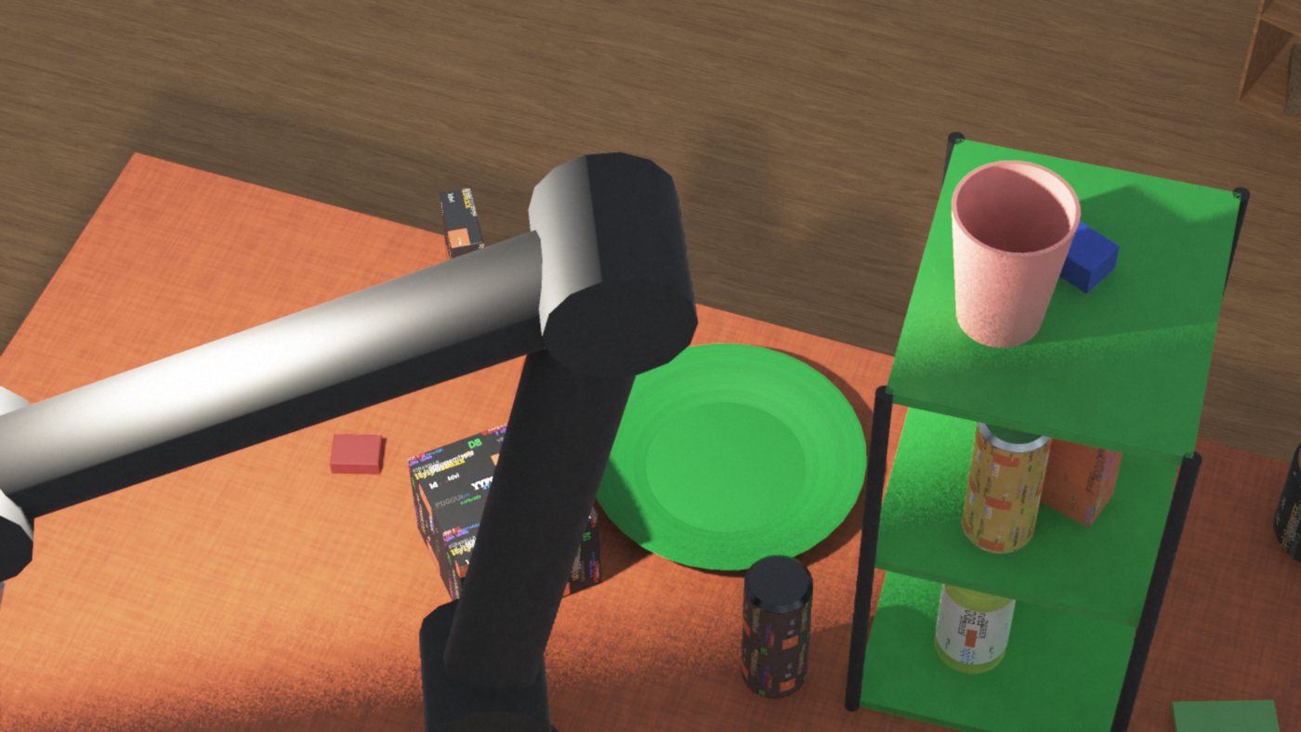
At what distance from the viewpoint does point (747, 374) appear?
2191 mm

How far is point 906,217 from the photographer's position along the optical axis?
348.0 centimetres

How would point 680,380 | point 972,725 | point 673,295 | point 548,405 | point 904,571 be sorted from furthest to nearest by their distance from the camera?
1. point 680,380
2. point 972,725
3. point 904,571
4. point 548,405
5. point 673,295

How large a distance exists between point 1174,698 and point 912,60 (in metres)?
1.81

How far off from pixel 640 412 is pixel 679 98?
1.52 meters

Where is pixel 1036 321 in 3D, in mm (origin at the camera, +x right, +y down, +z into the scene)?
(259, -30, 1689)

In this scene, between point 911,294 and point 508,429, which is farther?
point 911,294

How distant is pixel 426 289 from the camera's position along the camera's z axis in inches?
58.22

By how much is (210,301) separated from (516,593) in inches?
27.27

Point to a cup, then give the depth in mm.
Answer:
(1012, 223), 1694 mm

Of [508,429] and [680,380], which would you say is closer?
[508,429]

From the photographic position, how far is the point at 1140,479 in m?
1.88

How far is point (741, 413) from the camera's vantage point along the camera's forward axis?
2.18 m

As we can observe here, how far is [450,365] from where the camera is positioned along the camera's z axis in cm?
148.4

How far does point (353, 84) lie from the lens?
3.65 metres

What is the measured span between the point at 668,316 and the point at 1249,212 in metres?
2.20

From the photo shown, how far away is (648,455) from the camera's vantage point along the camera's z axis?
2.15 meters

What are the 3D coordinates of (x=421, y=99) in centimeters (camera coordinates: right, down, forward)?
(-33.1, -38.4, 362.9)

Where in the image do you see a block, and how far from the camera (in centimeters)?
(356, 453), 213.9 centimeters
